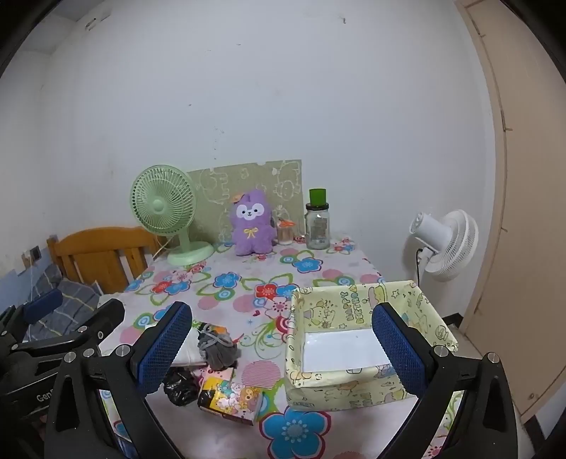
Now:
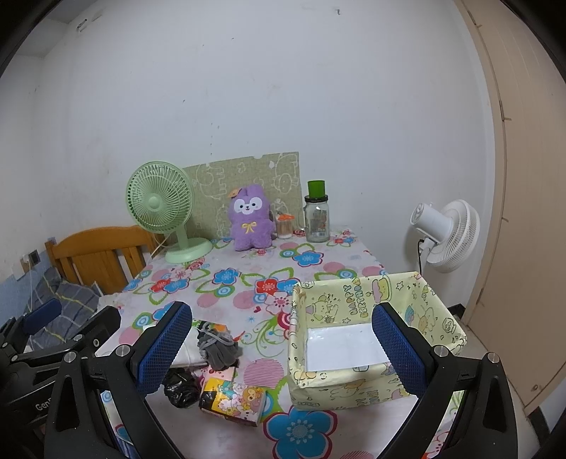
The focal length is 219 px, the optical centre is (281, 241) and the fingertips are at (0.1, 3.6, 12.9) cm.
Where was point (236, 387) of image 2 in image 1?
[234, 387]
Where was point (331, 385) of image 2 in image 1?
[326, 386]
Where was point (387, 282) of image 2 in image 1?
[383, 290]
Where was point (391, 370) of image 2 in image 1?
[386, 372]
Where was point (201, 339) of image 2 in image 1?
[202, 339]
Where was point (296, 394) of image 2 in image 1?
[292, 393]
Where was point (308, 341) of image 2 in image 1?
[305, 344]
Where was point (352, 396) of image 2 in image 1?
[346, 397]
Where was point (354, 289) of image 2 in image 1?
[351, 296]
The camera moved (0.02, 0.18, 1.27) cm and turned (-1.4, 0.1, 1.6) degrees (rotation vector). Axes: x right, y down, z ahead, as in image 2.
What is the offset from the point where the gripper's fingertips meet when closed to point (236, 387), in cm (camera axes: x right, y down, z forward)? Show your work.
Match in image 1: (234, 387)
Lens distortion: too large to triangulate
Depth ≈ 21.9 cm
Right of the camera ≈ -5.5 cm
Down from the camera ≈ 17.8 cm
From the fingertips = (right, down, depth) − fingertips = (-5.5, 17.8, 21.9) − (0.1, 3.6, 12.9) = (-5.6, 14.2, 9.0) cm
Between the fingers? no
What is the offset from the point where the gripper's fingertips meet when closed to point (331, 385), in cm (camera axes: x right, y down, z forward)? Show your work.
Match in image 1: (326, 386)
Lens distortion: too large to triangulate
Depth ≈ 16.0 cm
Right of the camera ≈ 4.5 cm
Down from the camera ≈ 12.8 cm
From the fingertips = (right, down, depth) − fingertips = (4.5, 12.8, 16.0) − (0.1, 3.6, 12.9) = (4.4, 9.2, 3.1) cm
Between the fingers? no
